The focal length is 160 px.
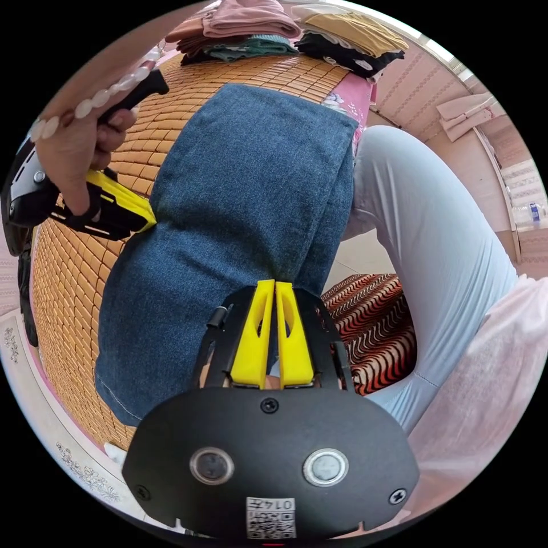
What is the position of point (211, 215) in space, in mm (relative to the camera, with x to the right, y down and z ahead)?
(-68, -67, 152)

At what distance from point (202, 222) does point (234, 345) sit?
13.8 centimetres

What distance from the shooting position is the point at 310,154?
0.471 feet

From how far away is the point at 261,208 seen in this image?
15.0cm

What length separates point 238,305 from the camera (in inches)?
3.79

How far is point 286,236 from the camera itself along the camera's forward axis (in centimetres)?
15.7

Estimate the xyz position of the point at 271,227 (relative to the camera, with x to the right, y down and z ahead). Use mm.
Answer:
(-6, -51, 154)

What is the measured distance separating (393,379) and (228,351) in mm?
308

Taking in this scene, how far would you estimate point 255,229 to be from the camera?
0.502 ft

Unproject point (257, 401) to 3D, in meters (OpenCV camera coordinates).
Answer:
(-0.007, 0.042, 0.046)

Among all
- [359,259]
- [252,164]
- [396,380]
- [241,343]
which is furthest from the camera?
[359,259]

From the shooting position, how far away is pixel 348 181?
159mm

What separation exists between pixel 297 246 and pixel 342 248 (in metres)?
0.754

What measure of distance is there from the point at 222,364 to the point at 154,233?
0.617 ft

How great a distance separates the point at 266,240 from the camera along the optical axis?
0.156 meters

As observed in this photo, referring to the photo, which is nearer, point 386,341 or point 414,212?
point 414,212

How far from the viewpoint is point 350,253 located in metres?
0.824

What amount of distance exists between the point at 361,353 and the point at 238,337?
0.307m

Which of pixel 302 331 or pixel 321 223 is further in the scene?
pixel 321 223

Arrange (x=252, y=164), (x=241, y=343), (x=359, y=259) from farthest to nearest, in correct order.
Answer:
1. (x=359, y=259)
2. (x=252, y=164)
3. (x=241, y=343)

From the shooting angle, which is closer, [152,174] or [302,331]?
[302,331]

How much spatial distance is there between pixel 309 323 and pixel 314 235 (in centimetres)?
10.5

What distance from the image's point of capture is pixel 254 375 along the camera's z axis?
61 mm
